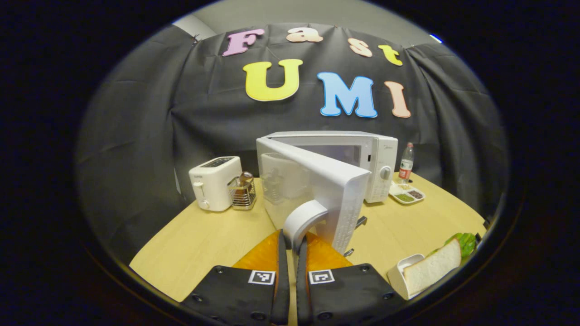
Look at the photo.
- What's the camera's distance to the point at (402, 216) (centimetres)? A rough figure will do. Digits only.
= 36
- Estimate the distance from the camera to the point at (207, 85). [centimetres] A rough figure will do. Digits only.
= 65
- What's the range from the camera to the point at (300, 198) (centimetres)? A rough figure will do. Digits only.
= 17
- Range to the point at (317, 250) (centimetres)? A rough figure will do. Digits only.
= 10
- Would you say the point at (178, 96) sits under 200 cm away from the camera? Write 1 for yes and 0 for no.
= 1
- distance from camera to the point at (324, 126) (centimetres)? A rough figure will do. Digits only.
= 77
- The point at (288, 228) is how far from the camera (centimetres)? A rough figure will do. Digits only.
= 12
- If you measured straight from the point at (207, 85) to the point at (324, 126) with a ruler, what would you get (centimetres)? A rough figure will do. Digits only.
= 78
